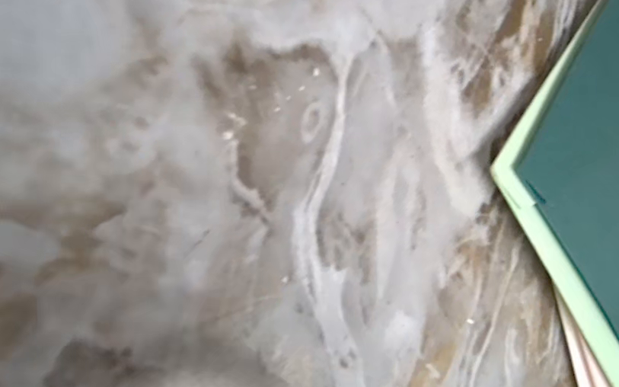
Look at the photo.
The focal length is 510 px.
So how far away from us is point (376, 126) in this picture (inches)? 5.1 in.
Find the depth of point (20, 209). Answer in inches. 3.4 in.
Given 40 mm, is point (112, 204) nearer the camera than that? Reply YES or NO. NO.
